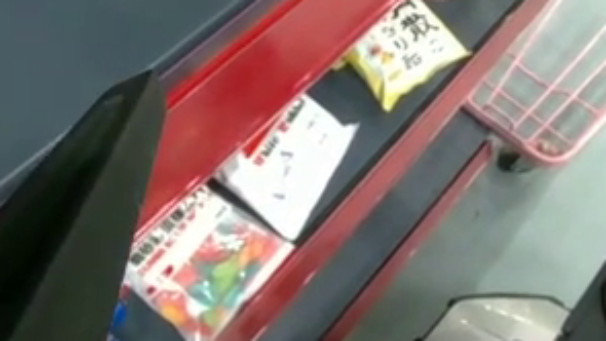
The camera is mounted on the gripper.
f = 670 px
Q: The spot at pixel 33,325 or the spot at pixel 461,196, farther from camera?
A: The more distant is the spot at pixel 461,196.
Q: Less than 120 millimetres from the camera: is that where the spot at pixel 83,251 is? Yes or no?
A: Yes.
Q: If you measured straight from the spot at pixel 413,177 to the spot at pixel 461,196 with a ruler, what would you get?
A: Roughly 192 millimetres.
